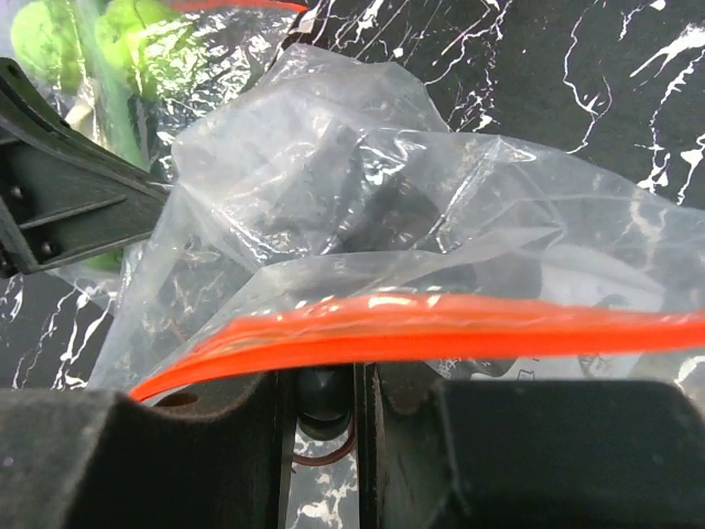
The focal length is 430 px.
estimated depth of pixel (277, 367): 92 millimetres.
viewer distance to pixel (441, 69): 255 millimetres.
depth at pixel (108, 170): 217 millimetres.
pixel (102, 187) distance from pixel (441, 69): 199 millimetres.
3D distance between pixel (277, 367) and pixel (578, 202): 188 millimetres.
pixel (578, 202) z distance from camera: 217 millimetres.
